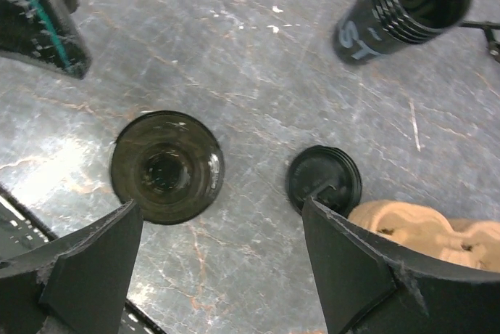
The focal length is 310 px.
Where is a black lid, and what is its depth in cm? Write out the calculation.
Location: (323, 178)
Opposite edges: (286, 178), (361, 182)
Apparent size = sqrt((361 - 286)^2 + (182 - 178)^2) = 75 px
Real size: about 9.0 cm
Depth = focal length * real size / apparent size = 310 * 9.0 / 75 = 37.2 cm
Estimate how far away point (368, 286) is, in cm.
8.1
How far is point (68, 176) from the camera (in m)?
0.31
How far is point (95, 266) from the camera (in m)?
0.09
